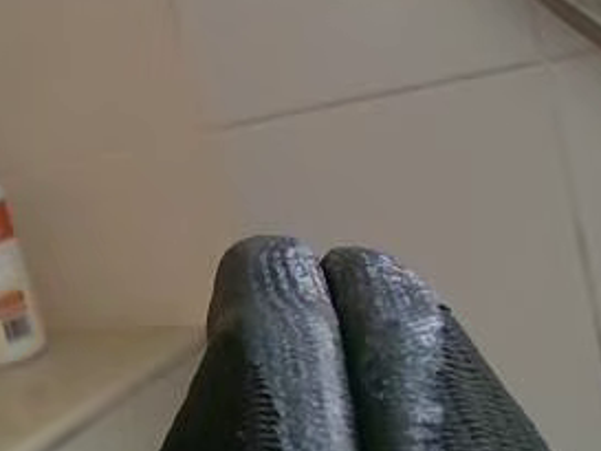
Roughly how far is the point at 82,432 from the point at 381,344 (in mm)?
397

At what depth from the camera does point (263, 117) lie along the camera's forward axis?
19.44 inches

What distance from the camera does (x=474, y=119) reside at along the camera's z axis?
434mm

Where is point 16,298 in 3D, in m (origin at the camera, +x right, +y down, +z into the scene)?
(-0.180, 0.046, 0.556)

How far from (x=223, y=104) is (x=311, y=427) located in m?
0.449

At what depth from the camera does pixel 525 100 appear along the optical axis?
1.373ft

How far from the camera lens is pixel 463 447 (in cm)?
6.5

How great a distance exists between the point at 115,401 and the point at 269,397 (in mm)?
418

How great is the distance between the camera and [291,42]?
471mm

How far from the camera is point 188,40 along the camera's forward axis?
1.654 ft

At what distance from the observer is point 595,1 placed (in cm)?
37.4

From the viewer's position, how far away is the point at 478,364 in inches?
2.93

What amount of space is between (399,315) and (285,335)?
1.1 centimetres

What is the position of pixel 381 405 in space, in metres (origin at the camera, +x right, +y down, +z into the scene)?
(0.006, 0.013, 0.067)

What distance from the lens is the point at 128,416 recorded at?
0.467m

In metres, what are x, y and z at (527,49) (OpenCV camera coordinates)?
(0.105, -0.082, 0.411)
